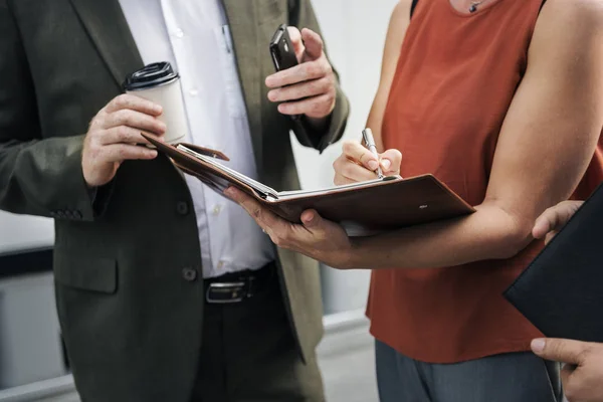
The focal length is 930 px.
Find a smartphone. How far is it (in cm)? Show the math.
Pixel: (283, 52)
Edge pixels: (279, 26), (295, 120)
Size in pixels = √((295 − 279)² + (120 − 26)²) = 95 px
True size ≈ 13.5 cm
Depth = focal length × true size / size in pixels = 930 × 13.5 / 95 = 132.2 cm
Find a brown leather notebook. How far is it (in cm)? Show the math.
Pixel: (336, 198)
Edge pixels: (143, 135), (468, 213)
Size in pixels = √((468 − 143)² + (213 − 135)²) = 334 px
True size ≈ 39.4 cm
Depth = focal length × true size / size in pixels = 930 × 39.4 / 334 = 109.7 cm
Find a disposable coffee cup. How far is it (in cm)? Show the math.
Pixel: (161, 94)
Edge pixels: (145, 66), (184, 136)
Size in pixels = √((184 − 145)² + (136 − 66)²) = 80 px
True size ≈ 10.5 cm
Depth = focal length × true size / size in pixels = 930 × 10.5 / 80 = 122.1 cm
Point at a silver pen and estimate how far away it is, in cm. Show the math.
Pixel: (372, 148)
Edge pixels: (366, 128), (382, 178)
Size in pixels = √((382 − 366)² + (178 − 128)²) = 52 px
True size ≈ 7.1 cm
Depth = focal length × true size / size in pixels = 930 × 7.1 / 52 = 127.0 cm
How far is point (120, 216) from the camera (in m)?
1.376
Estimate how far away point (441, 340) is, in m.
1.266
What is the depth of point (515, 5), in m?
1.176
